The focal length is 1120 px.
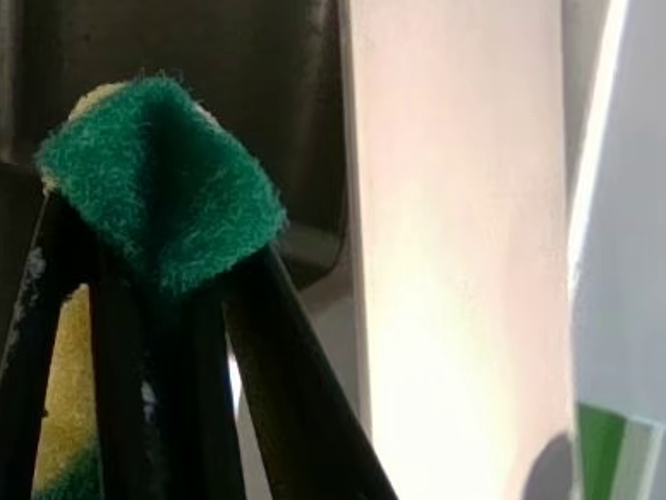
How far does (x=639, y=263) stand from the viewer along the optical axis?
2.235ft

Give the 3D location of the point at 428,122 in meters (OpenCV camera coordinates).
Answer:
(0.032, -0.048, 0.446)

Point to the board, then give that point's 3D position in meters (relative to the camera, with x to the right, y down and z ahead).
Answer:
[447, 182], at (0.041, -0.026, 0.462)

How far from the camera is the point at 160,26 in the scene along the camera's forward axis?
21.10 inches

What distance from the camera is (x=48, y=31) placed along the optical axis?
555 mm

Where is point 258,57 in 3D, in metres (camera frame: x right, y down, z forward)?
(-0.036, -0.089, 0.525)

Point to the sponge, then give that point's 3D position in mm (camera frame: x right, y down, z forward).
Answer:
(155, 191), at (-18, -6, 113)

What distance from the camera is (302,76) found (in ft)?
1.709

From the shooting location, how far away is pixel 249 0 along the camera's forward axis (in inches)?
20.40

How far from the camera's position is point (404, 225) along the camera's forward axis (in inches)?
16.72

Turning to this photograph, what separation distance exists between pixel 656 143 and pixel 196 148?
1.869 feet

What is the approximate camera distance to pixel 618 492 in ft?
3.681

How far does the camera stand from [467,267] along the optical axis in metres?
0.477
